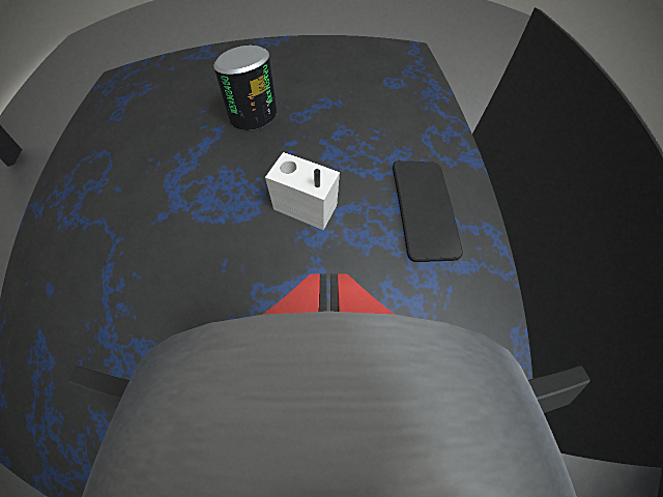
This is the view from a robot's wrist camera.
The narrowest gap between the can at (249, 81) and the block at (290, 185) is 115 mm.
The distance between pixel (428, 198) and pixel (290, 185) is 175 mm.
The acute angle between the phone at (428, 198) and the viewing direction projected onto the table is 6 deg.
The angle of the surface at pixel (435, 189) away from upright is 90 deg.
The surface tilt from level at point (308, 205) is 90 deg.
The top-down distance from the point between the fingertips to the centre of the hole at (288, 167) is 167 mm.
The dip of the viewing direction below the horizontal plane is 66 deg.
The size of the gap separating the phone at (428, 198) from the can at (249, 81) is 189 mm.
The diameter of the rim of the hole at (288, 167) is 18 mm.
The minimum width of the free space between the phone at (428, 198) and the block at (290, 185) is 77 mm.
